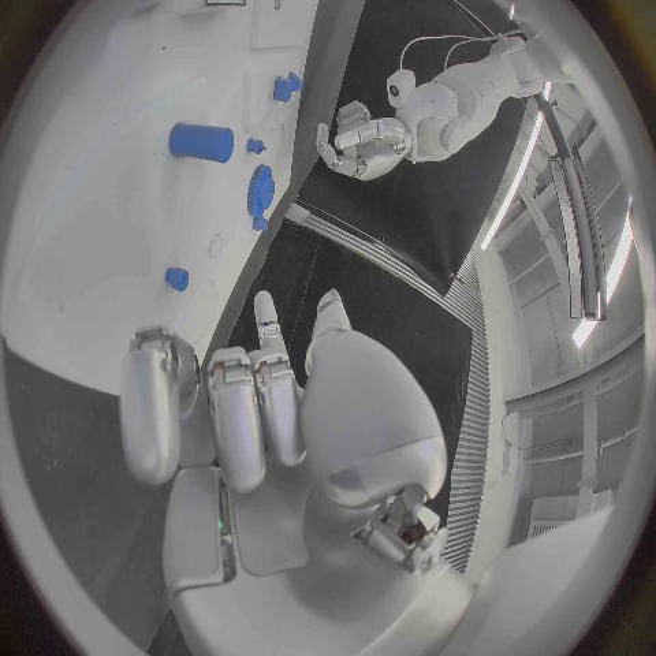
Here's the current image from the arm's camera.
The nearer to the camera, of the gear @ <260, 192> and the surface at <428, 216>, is the gear @ <260, 192>.
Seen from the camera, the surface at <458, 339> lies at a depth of 1.043 m.
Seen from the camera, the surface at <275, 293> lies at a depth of 0.833 m.
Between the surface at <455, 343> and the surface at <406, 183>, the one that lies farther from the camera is the surface at <455, 343>.
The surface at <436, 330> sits 1.002 m from the camera.
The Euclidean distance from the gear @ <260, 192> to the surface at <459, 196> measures 0.999 m.
